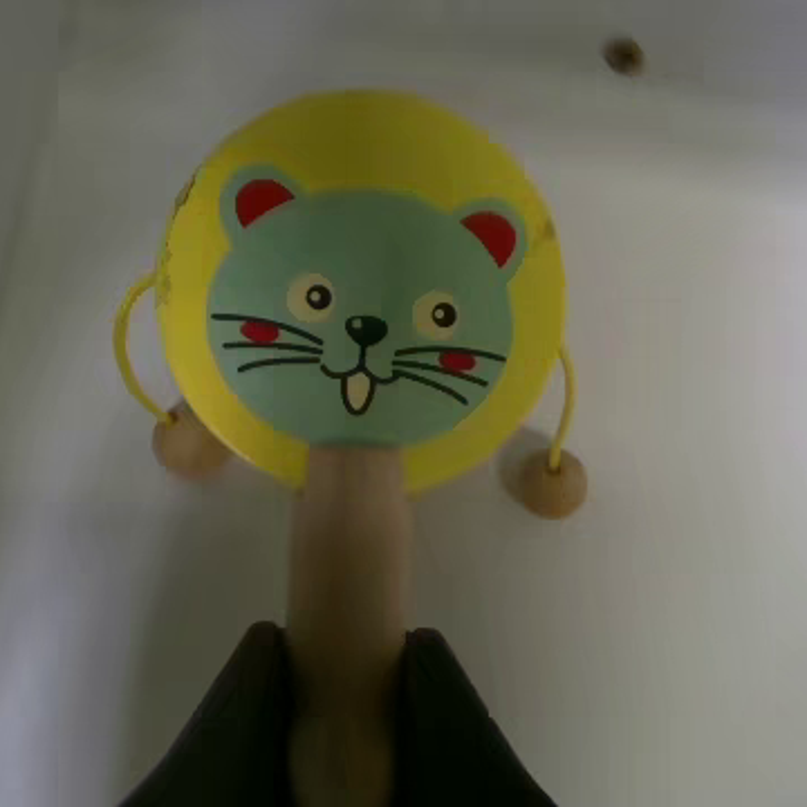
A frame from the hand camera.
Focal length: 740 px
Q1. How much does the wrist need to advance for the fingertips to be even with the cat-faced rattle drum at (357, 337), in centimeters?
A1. 1.5 cm

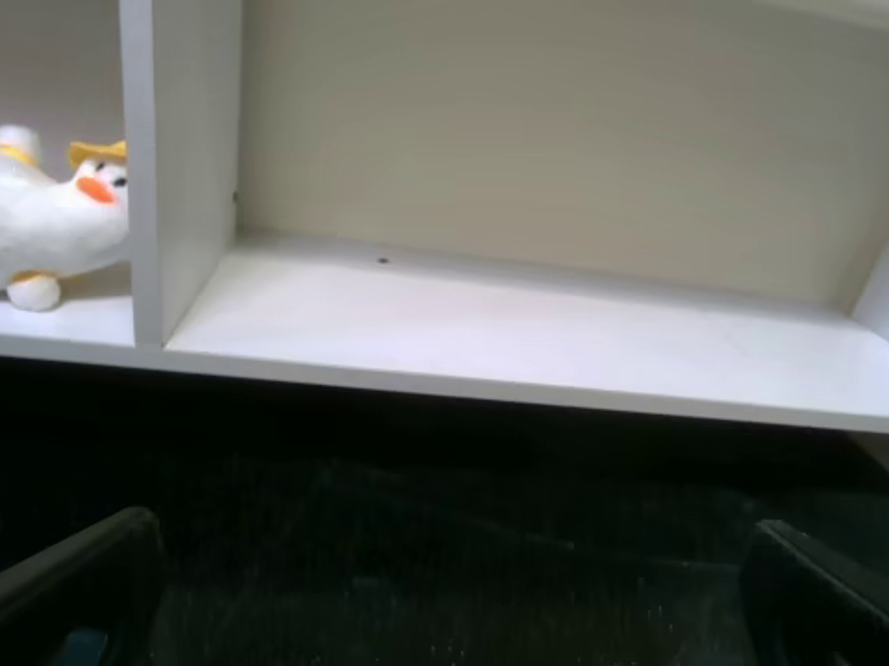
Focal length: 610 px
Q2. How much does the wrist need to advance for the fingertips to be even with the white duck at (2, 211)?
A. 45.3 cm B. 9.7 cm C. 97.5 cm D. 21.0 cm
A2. D

